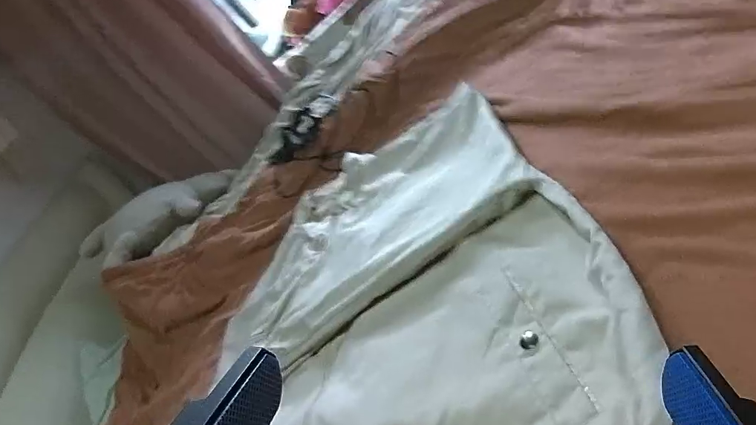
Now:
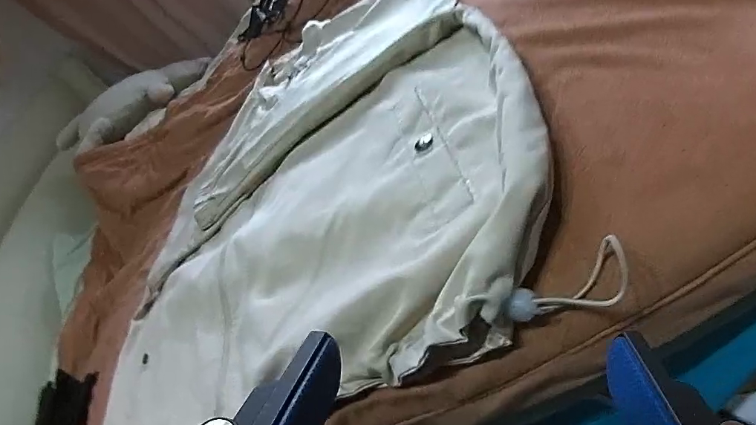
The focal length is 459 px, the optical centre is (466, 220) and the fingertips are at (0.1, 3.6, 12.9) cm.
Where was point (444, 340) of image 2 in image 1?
out of view
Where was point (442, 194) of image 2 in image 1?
[562, 401]
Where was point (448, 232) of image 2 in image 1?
out of view
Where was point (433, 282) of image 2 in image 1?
out of view
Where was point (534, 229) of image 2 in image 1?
out of view
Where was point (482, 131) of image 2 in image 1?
[591, 333]
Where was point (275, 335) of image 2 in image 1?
out of view
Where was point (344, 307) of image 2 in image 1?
out of view
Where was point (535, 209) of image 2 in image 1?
out of view
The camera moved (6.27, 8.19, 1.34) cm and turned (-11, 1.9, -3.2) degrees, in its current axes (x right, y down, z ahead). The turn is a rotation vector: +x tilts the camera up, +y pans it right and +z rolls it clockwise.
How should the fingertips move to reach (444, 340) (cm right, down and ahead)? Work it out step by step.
Match in image 1: out of view, so can't triangulate
Estimated depth ≈ 20.2 cm
Right of the camera = (x − centre x) × depth ÷ focal length = (444 − 466) × 20.2 ÷ 459 = -1.0 cm
Down from the camera = (y − centre y) × depth ÷ focal length = (340 − 220) × 20.2 ÷ 459 = 5.3 cm
From the fingertips = (right, down, depth) − fingertips = (-1.0, 5.3, 20.2) − (0.1, 3.6, 12.9) = (-1.1, 1.7, 7.3) cm
Between the fingers? no
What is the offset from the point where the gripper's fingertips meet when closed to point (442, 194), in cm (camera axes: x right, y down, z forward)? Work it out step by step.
Match in image 1: (562, 401)
Lens distortion: too large to triangulate
Estimated depth ≈ 28.4 cm
Right of the camera = (x − centre x) × depth ÷ focal length = (442 − 466) × 28.4 ÷ 459 = -1.5 cm
Down from the camera = (y − centre y) × depth ÷ focal length = (194 − 220) × 28.4 ÷ 459 = -1.6 cm
From the fingertips = (right, down, depth) − fingertips = (-1.5, -1.6, 28.4) − (0.1, 3.6, 12.9) = (-1.6, -5.2, 15.5) cm
Between the fingers? no
